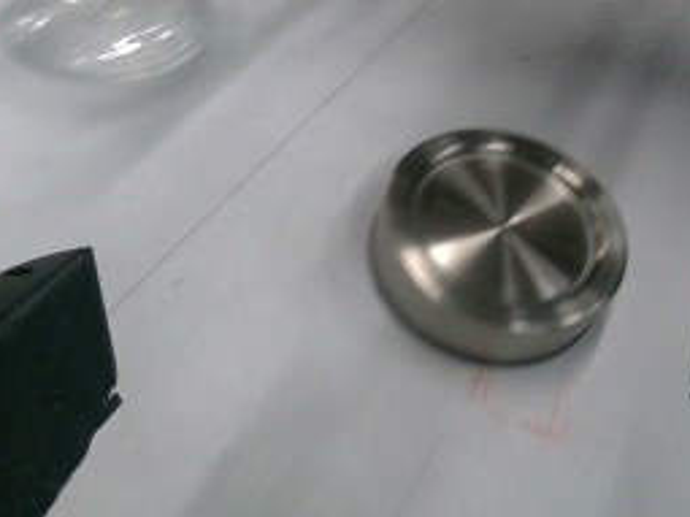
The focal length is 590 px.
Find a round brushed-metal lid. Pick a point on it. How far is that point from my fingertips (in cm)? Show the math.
Where the fingertips would meet: pixel (394, 299), depth ~ 10.8 cm
Round brushed-metal lid: pixel (496, 242), depth ~ 17.0 cm
Ahead = object depth - fingertip depth = 17.0 - 10.8 = 6.2 cm
Right of the fingertips ~ 3.2 cm
Down from the fingertips ~ -1.9 cm
Straight-line distance = sqrt(ahead**2 + right**2 + down**2) = sqrt(6.2**2 + 3.2**2 + (-1.9)**2) = 7.2 cm
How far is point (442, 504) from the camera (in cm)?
14.7
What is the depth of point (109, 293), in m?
0.163
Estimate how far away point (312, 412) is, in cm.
15.4
